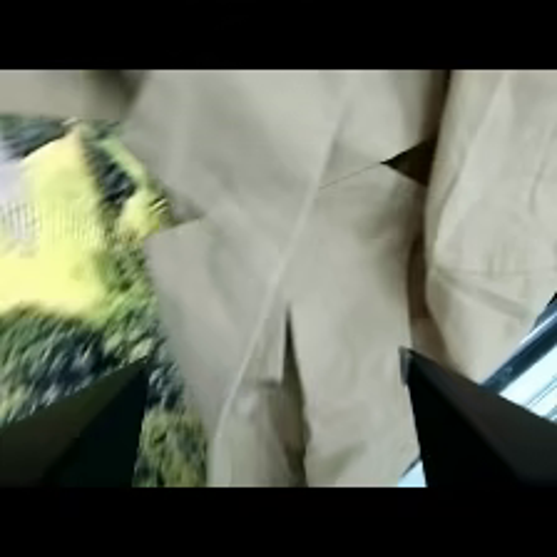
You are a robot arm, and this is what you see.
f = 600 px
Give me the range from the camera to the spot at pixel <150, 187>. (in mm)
260 mm

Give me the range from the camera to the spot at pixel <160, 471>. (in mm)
288 mm

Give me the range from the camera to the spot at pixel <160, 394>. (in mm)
280 mm

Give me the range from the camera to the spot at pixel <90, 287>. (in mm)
262 mm

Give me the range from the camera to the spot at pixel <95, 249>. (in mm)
260 mm

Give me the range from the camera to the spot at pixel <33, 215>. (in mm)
251 mm

